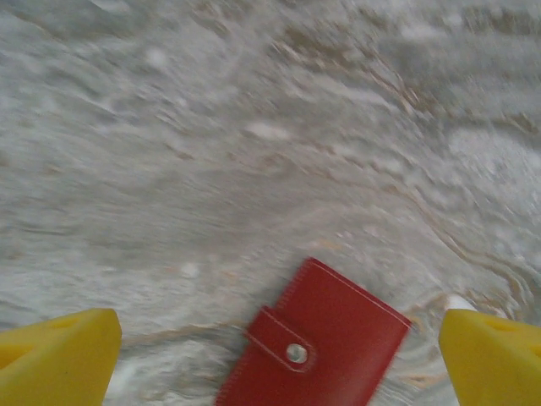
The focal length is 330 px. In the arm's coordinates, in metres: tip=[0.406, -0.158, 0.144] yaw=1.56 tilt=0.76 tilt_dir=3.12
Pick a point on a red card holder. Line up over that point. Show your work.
Red card holder: pixel (322, 348)
Spot straight below the gripper: (277, 318)
Error right in the image ~ 0.026 m
Error up in the image ~ -0.017 m
Image right, in the arm's axes = (cos(yaw), sin(yaw)) = (cos(1.56), sin(1.56)) = (0.011, 1.000)
Image up, in the arm's axes = (-sin(yaw), cos(yaw)) = (-1.000, 0.011)
Move = error right * image right + error up * image up = 0.026 * (0.011, 1.000) + (-0.017) * (-1.000, 0.011) = (0.017, 0.026) m
Target = tip + move = (0.406, -0.158) + (0.017, 0.026) = (0.423, -0.132) m
Length of the move = sqrt(0.017**2 + 0.026**2) = 0.031 m
Lined up already (within 0.02 m)? 0.031 >= 0.02, so no
